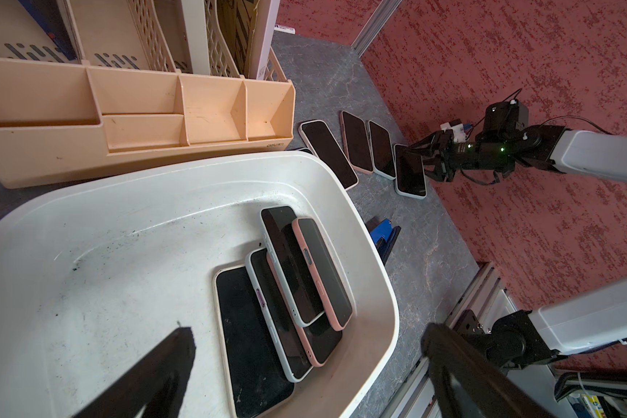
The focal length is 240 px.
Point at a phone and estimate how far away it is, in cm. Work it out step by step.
Pixel: (316, 135)
Endpoints: (308, 121), (349, 188)
Apparent span = sqrt((349 - 308)^2 + (188 - 121)^2) = 79 px
Physical span ≈ 15.3 cm
Depth = focal length * physical span / apparent span = 240 * 15.3 / 79 = 46.5 cm
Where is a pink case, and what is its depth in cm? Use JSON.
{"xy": [333, 320], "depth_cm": 30.9}
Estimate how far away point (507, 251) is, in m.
0.637
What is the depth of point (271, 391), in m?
0.269
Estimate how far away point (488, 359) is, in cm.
37.8
